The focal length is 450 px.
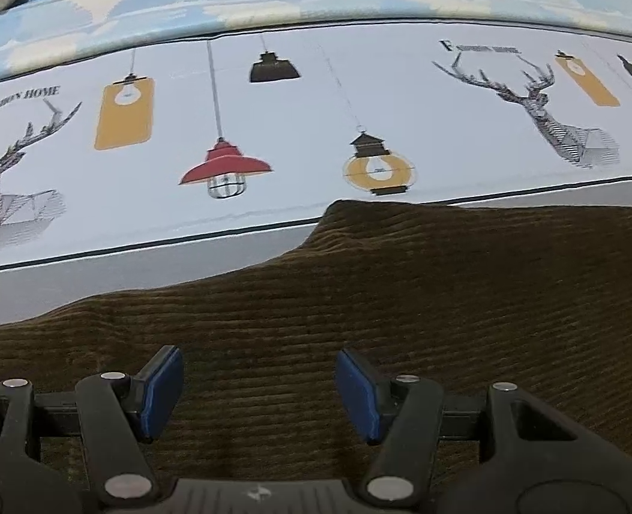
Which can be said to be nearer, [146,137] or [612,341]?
[612,341]

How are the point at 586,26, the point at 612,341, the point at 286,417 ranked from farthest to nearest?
the point at 586,26
the point at 612,341
the point at 286,417

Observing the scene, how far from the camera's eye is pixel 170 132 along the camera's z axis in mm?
413

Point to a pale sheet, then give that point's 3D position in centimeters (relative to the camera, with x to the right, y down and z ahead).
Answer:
(154, 159), at (-14.8, -9.1, 39.1)

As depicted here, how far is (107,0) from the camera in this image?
590 millimetres

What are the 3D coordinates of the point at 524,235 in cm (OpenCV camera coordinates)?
(17.1, -1.7, 34.0)

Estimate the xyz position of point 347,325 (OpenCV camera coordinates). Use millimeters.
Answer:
(21, 44, 290)

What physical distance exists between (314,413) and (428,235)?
0.150 m

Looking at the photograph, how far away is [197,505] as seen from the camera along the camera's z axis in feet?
0.184

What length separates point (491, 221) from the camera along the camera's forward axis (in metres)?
0.337

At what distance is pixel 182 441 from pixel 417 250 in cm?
20.4

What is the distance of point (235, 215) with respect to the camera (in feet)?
1.177

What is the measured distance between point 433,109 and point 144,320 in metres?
0.357

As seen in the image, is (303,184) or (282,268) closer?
(282,268)

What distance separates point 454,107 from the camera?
455 mm

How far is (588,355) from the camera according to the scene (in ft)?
0.954

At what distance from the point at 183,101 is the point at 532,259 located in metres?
0.370

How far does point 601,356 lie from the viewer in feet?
0.951
